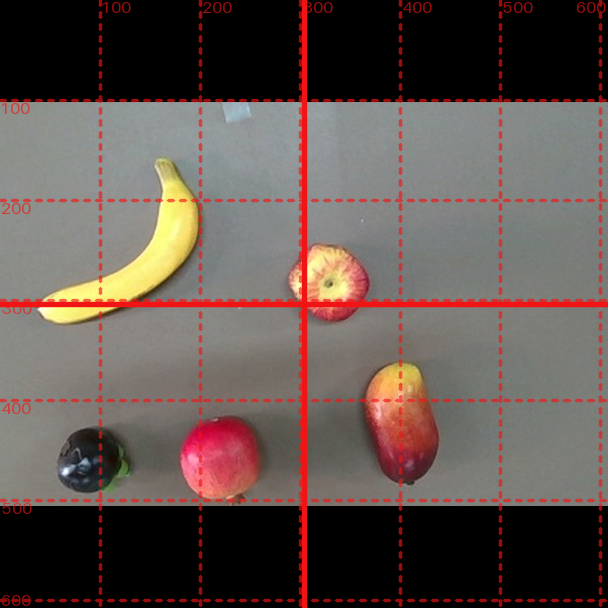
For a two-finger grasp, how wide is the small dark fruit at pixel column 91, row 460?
2.4 inches
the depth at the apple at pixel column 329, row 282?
19.9 inches
